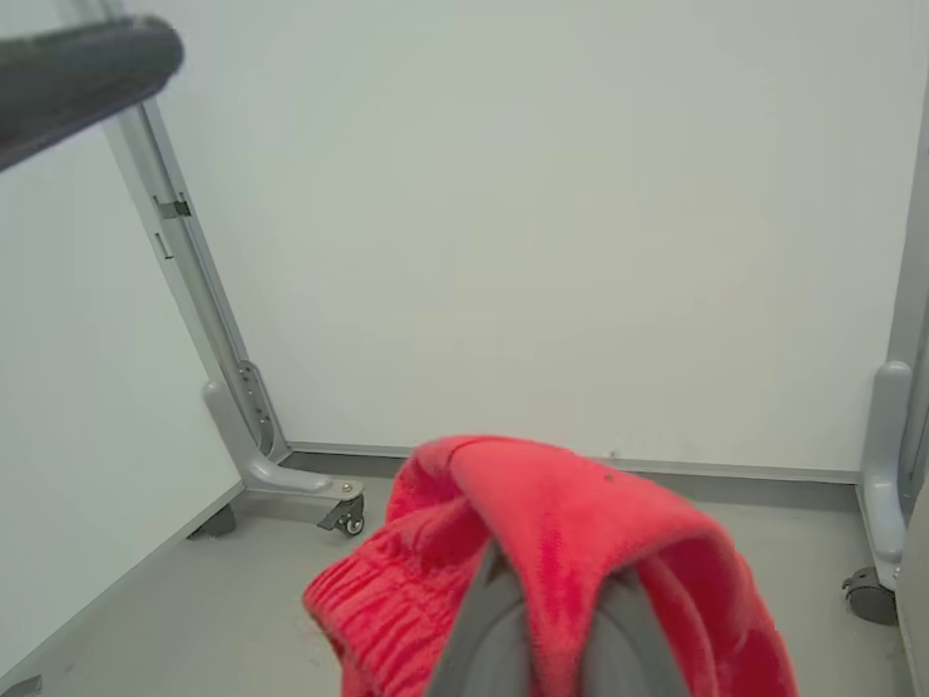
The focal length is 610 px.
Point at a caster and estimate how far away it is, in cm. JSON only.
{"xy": [870, 598], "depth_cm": 67.5}
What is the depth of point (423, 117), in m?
0.746
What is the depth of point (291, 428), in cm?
108.1
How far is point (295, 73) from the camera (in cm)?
76.2
